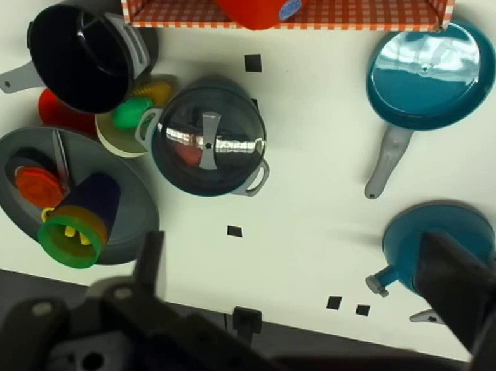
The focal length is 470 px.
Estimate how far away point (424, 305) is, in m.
0.662
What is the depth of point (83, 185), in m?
0.620
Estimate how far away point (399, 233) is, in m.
0.568
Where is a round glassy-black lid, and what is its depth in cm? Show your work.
Location: (208, 142)
Opposite edges: (171, 101), (247, 177)
Size in pixels = √((247 − 171)² + (177 − 101)²) = 107 px
Actual size ≈ 11.3 cm
Depth = focal length × actual size / size in pixels = 470 × 11.3 / 107 = 49.6 cm
